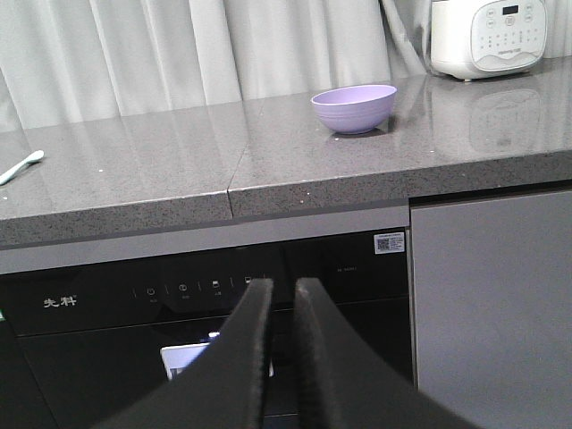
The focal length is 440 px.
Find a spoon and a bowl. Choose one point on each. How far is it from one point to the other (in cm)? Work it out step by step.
Spoon: at (32, 158), depth ≈ 81.9 cm
Bowl: at (350, 109), depth ≈ 65.1 cm
Difference across the image ≈ 56.1 cm
Depth difference = 81.9 - 65.1 = 16.8 cm
Total distance = sqrt(difference across the image^2 + depth difference^2) = sqrt(56.1^2 + 16.8^2) = 58.6 cm
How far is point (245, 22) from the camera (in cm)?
109.4
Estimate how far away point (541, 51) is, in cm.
88.4
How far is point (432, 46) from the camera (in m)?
1.02
